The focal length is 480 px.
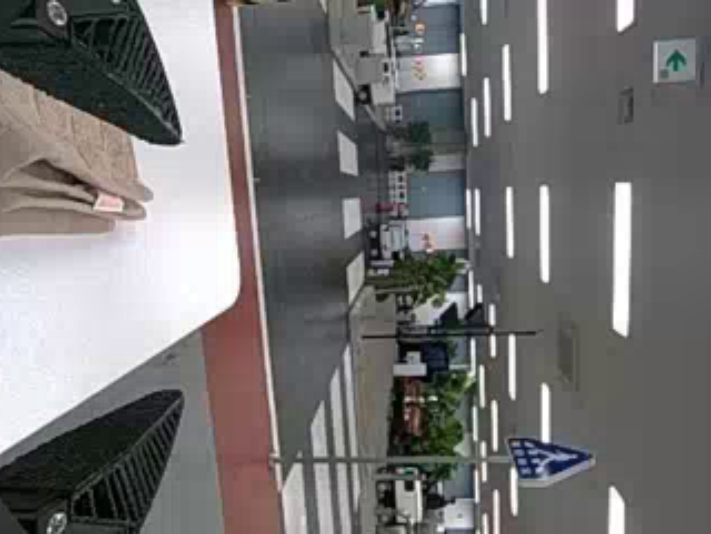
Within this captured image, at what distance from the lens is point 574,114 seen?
497.9 cm

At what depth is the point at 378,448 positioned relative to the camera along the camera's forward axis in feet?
29.163

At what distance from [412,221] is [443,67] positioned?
16.239ft

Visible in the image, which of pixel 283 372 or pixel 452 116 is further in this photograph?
pixel 452 116

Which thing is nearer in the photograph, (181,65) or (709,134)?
(181,65)

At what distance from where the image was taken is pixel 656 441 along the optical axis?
344.6cm

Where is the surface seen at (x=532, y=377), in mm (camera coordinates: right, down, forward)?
(2761, 1719, 7428)

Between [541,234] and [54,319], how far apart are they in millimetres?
6856

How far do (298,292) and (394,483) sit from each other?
505.2cm

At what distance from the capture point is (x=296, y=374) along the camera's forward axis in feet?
13.100

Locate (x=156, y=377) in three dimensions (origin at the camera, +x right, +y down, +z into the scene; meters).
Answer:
(-0.791, 0.438, 1.947)

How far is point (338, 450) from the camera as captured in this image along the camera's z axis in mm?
5470

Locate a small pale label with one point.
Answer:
[107,203]

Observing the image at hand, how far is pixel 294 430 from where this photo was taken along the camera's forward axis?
12.627ft

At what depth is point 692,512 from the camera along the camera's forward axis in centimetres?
300.6

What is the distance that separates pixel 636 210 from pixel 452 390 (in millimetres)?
10869

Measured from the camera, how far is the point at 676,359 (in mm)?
3128

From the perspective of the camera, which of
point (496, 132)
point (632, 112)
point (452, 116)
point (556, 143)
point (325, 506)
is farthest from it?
point (452, 116)
